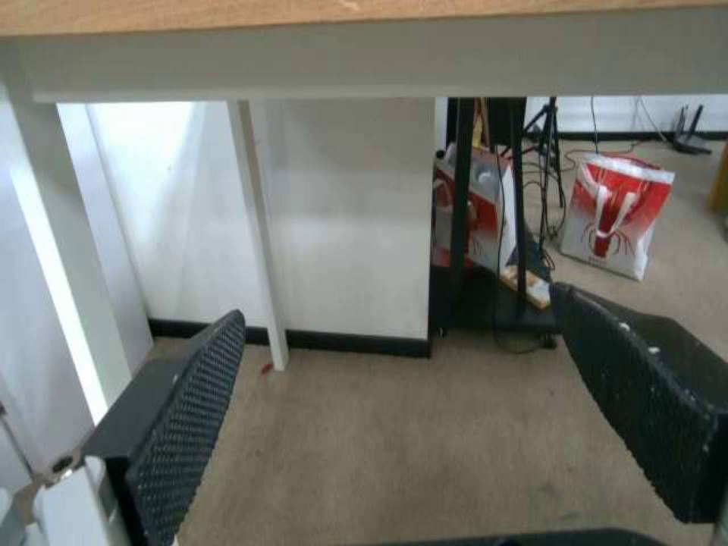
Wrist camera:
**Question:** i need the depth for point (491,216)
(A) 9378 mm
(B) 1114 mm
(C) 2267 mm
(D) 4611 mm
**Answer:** (B) 1114 mm

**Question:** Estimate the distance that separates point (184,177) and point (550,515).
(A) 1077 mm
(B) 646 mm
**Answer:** (A) 1077 mm

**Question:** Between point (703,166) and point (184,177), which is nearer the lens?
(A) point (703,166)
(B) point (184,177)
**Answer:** (B) point (184,177)

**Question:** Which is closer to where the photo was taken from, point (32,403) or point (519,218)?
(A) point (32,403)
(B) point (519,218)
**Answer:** (A) point (32,403)

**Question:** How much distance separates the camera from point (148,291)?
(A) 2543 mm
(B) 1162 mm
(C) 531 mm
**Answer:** (B) 1162 mm

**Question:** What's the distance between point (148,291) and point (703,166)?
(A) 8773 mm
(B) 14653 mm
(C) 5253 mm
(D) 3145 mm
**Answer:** (D) 3145 mm

